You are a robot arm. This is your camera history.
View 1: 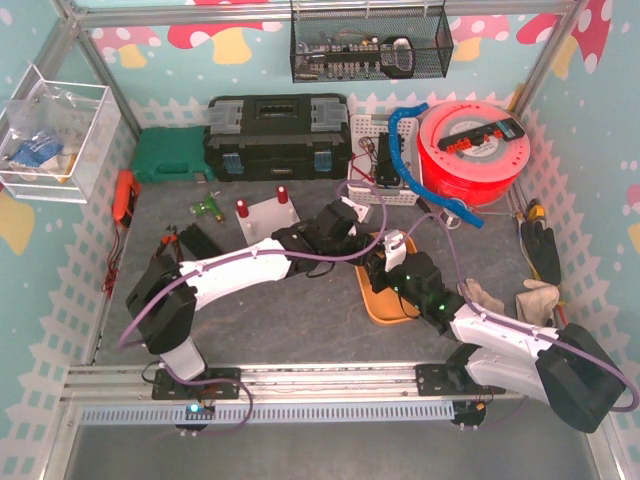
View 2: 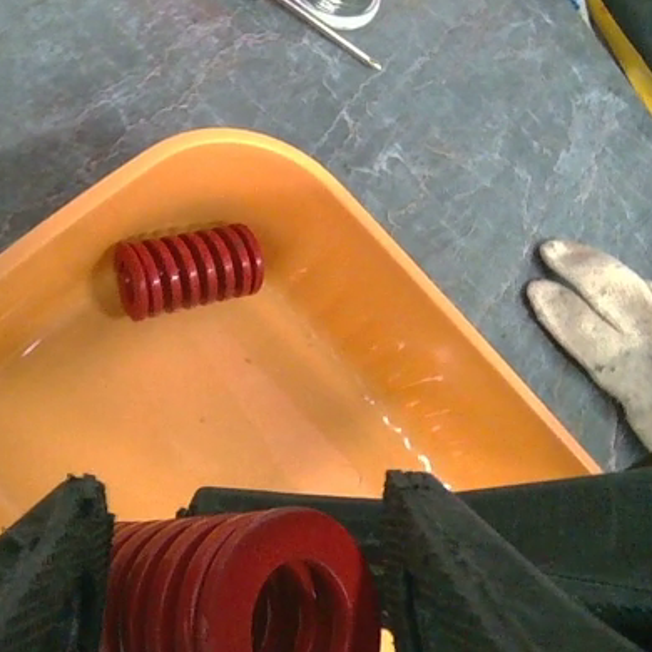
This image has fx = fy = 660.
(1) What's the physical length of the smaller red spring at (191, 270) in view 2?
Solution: around 2.2 inches
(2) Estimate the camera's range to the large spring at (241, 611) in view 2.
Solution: around 3.1 inches
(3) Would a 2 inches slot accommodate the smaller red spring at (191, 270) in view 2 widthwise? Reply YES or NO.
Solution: YES
